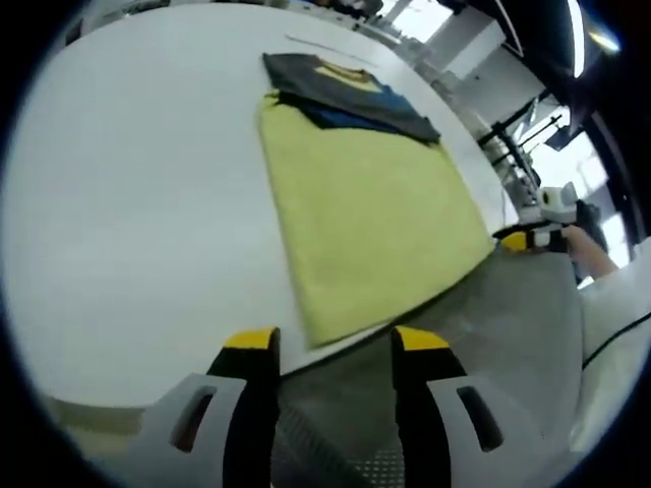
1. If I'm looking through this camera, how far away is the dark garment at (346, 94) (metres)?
Maybe 0.277 m.
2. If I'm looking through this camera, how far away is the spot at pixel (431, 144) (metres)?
Maybe 0.351 m.
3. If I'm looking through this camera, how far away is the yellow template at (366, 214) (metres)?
Maybe 0.192 m.
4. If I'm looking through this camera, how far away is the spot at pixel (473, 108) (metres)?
Maybe 3.409 m.
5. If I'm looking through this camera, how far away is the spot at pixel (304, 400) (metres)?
Maybe 0.123 m.
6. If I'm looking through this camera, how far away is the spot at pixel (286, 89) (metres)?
Maybe 0.205 m.
